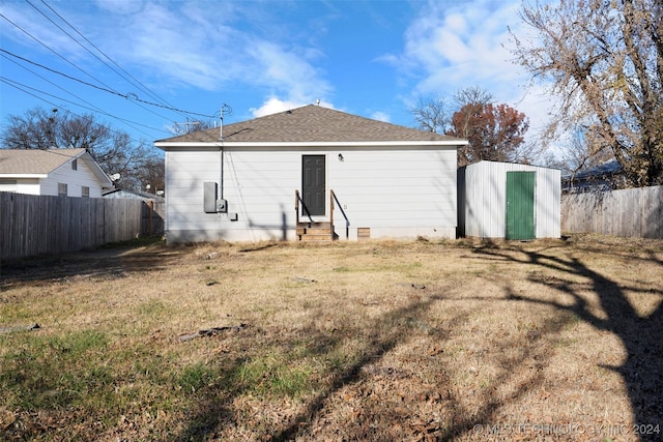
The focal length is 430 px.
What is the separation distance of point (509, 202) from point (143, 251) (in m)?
10.6

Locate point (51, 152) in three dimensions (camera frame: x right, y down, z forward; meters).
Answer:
(-14.13, -3.45, 21.73)

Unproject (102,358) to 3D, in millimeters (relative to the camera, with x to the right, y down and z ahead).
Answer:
(-1770, 1063, 3324)

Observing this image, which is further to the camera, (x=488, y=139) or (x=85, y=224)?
(x=488, y=139)

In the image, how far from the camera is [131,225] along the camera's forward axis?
1720 cm

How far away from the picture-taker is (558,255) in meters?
9.58

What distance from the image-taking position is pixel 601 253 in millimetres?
9820

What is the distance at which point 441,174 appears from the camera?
42.4 ft

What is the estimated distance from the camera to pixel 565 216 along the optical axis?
17.9 meters

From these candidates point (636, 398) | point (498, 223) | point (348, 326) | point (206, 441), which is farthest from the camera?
point (498, 223)

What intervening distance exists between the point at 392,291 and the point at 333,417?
348 cm

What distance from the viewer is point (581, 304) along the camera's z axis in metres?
5.08

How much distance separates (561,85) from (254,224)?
11085 millimetres

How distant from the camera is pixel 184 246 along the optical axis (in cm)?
1253

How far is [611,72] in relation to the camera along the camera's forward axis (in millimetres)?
13516

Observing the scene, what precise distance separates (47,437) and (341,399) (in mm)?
1609

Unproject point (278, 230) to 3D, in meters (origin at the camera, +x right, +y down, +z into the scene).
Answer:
(-1.59, 0.28, 12.85)

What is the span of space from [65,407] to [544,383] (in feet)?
9.97

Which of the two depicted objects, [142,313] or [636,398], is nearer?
[636,398]

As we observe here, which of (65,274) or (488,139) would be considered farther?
(488,139)

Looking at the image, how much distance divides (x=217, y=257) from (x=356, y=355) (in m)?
7.35

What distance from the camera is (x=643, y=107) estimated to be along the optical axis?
13.8m

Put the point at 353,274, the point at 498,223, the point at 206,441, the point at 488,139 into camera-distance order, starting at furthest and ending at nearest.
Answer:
the point at 488,139 → the point at 498,223 → the point at 353,274 → the point at 206,441
